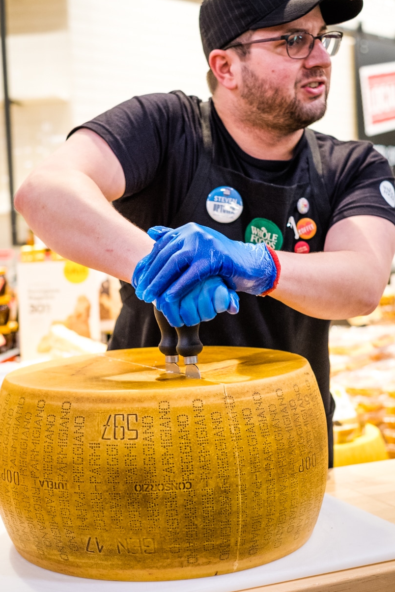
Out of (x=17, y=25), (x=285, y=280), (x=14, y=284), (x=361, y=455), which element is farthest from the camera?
(x=17, y=25)

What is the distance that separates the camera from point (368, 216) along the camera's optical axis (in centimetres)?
143

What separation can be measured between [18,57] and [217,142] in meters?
2.60

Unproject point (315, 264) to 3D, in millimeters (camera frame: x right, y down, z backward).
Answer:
(217, -58, -1224)

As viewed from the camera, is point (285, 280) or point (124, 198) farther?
point (124, 198)

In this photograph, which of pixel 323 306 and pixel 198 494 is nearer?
pixel 198 494

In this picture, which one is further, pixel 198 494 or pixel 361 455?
pixel 361 455

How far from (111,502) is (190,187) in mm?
837

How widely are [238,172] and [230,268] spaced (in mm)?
577

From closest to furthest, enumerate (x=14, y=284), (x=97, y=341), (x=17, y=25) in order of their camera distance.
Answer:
(x=97, y=341) < (x=14, y=284) < (x=17, y=25)

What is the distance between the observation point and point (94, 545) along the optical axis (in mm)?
797

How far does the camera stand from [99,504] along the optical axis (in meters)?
0.78

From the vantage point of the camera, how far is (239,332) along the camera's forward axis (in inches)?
54.9

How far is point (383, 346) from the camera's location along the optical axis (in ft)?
11.3

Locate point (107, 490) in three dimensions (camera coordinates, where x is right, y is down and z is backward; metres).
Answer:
(-0.10, 0.23, -0.78)

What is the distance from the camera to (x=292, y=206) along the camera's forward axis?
150 centimetres

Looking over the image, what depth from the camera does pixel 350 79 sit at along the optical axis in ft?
15.9

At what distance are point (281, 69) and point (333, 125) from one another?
3507 mm

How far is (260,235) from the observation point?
1474 millimetres

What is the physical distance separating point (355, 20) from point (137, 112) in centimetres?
400

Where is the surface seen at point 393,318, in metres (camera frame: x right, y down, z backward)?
(1.11, 0.13, -3.79)

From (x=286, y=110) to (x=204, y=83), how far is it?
2933mm

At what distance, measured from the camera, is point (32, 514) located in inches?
32.6
